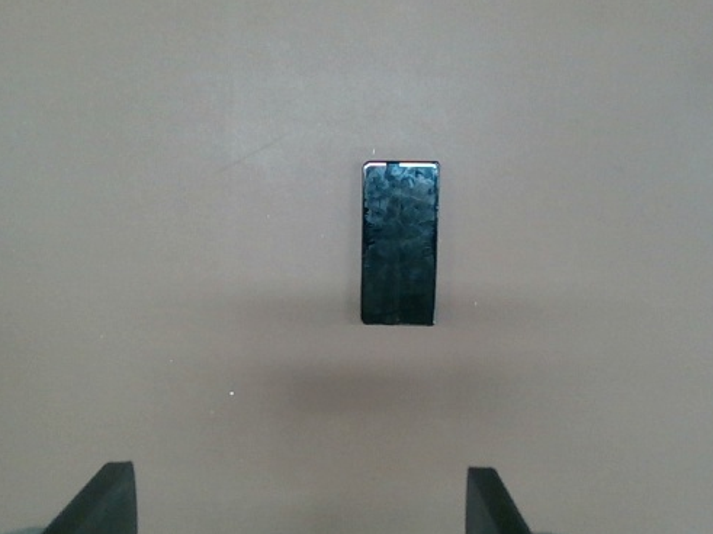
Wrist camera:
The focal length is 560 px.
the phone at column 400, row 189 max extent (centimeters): 15.6
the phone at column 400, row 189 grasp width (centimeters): 7.0
